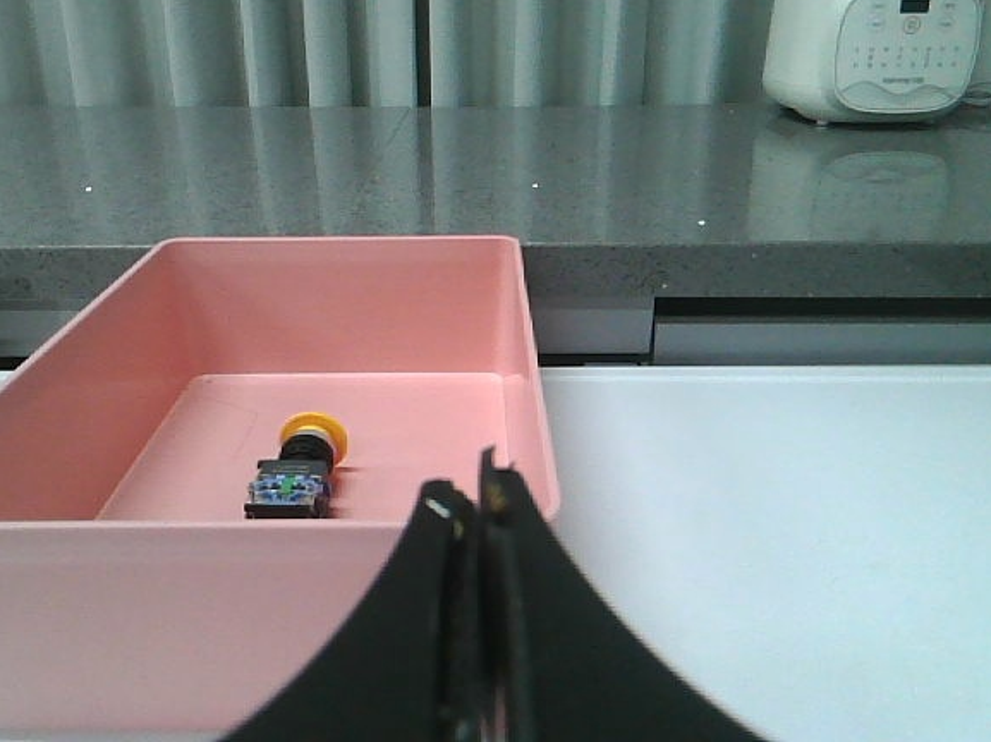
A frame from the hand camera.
Input: Give me the side offset to the pink bin at pixel (224, 631), measured from the fingertips.
Output: left: 87 mm
Input: Vertically, in the gripper's view, how far is the pink bin at pixel (224, 631) from the jaws' center line?
Output: down: 141 mm
Input: Would moving the gripper 130 mm in its pointing direction leave it still before the button at pixel (299, 464)?
Output: yes
Input: how much further does the gripper need to advance to be level with the pink bin at pixel (224, 631)
Output: 143 mm
